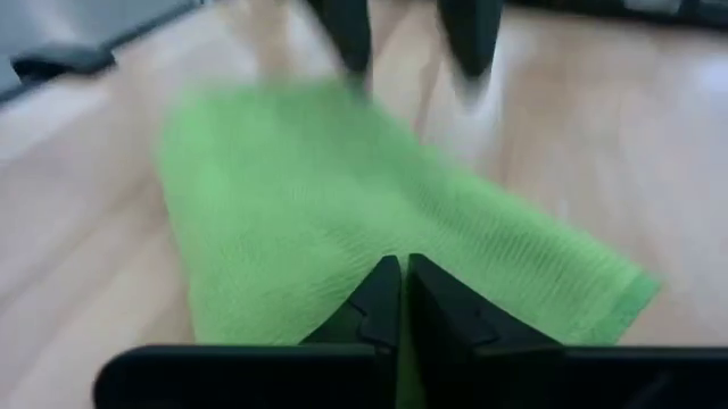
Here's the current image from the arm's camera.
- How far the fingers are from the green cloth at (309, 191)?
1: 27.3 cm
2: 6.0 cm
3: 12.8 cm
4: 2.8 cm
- 2
